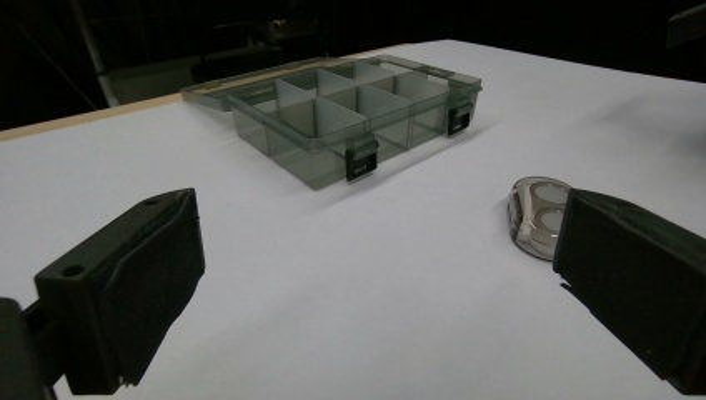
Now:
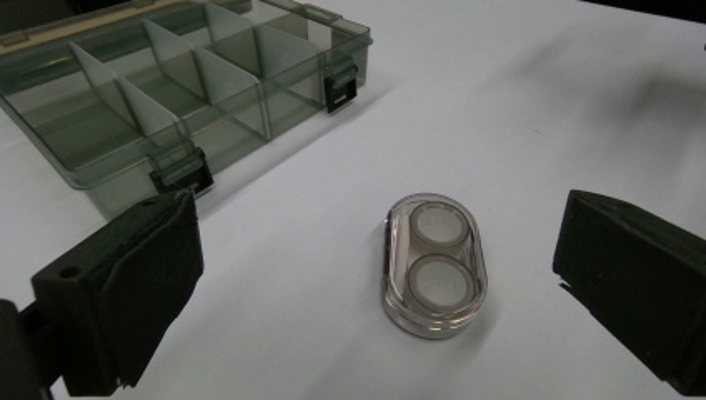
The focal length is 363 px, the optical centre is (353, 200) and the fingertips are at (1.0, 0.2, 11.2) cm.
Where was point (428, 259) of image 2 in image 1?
[548, 210]
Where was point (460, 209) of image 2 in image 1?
[566, 186]
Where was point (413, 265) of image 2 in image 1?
[538, 213]
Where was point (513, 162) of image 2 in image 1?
[601, 174]
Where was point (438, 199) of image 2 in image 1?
[547, 180]
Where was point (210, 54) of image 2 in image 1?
[372, 87]
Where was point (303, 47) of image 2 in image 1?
[434, 88]
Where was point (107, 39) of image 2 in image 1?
[292, 80]
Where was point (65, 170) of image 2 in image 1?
[305, 138]
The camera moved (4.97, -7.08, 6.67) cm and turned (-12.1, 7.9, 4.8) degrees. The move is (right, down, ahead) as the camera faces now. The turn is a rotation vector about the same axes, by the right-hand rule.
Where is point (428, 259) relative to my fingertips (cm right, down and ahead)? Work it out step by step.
In image 1: (548, 210)
Lens distortion: small
Corrected for the turn = (548, 210) rotated by (12.1, -7.9, -4.8) degrees = (488, 120)
Parallax in y = 120 - 259 = -139 px
Pixels from centre = 120 - 200 = -80 px
Depth = (focal length * move down - pixels from centre * move ahead) / parallax = (363 * (-7.08) - (-80) * 6.67) / (-139) = (-2570.04 - (-533.6)) / (-139) = -2036.44 / (-139) = 14.7 cm
Right of the camera = (x - centre x) * depth / focal length = (428 - 353) * 14.7 / 363 = 3.0 cm
Down from the camera = (y - centre y) * depth / focal length = (259 - 200) * 14.7 / 363 = 2.4 cm
Offset = (right, down, depth) - fingertips = (3.0, 2.4, 14.7) - (1.0, 0.2, 11.2) = (2.0, 2.2, 3.5) cm
Between the fingers? no
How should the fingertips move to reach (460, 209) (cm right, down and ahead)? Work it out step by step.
In image 1: (566, 186)
Lens distortion: small
Corrected for the turn = (566, 186) rotated by (12.1, -7.9, -4.8) degrees = (504, 96)
Parallax in y = 96 - 209 = -113 px
Pixels from centre = 96 - 200 = -104 px
Depth = (focal length * move down - pixels from centre * move ahead) / parallax = (363 * (-7.08) - (-104) * 6.67) / (-113) = (-2570.04 - (-693.68)) / (-113) = -1876.36 / (-113) = 16.6 cm
Right of the camera = (x - centre x) * depth / focal length = (460 - 353) * 16.6 / 363 = 4.9 cm
Down from the camera = (y - centre y) * depth / focal length = (209 - 200) * 16.6 / 363 = 0.4 cm
Offset = (right, down, depth) - fingertips = (4.9, 0.4, 16.6) - (1.0, 0.2, 11.2) = (3.9, 0.2, 5.4) cm
Between the fingers? no
